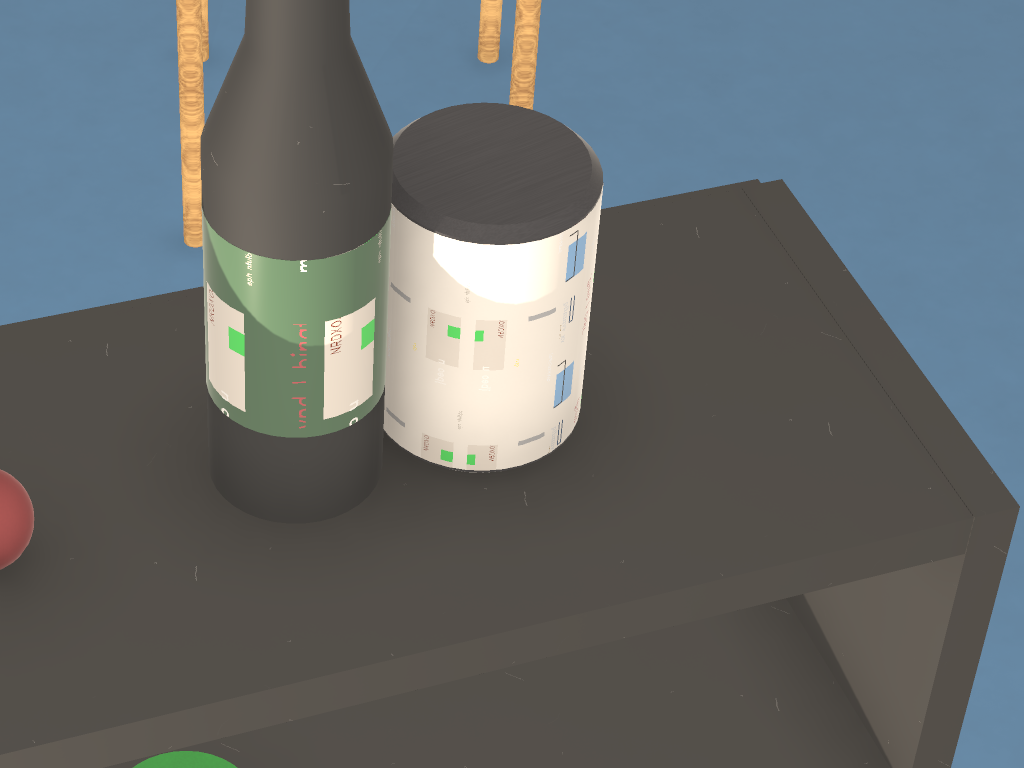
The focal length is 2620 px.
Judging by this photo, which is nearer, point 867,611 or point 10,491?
point 10,491

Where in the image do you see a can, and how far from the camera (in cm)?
[489, 285], 84.6 cm

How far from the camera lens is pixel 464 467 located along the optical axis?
901mm

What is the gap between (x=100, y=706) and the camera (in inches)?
32.29

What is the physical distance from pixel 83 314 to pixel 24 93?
2.447 meters

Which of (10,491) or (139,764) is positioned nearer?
(10,491)

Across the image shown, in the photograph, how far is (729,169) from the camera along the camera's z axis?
10.839ft

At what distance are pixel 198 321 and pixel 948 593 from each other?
28.9 cm

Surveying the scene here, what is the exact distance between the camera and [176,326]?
95.6 cm

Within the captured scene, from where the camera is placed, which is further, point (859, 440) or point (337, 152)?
point (859, 440)

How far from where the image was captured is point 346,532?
34.77 inches

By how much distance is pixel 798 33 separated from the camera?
3539 mm

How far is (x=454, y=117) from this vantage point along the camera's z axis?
87.6 centimetres

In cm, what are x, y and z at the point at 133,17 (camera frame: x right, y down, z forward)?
(-50.3, -48.7, 347.5)

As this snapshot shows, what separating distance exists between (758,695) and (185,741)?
0.289m

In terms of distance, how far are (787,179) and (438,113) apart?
2452 mm

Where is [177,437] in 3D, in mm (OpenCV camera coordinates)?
(-117, 19, 913)

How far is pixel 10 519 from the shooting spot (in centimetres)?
84.0
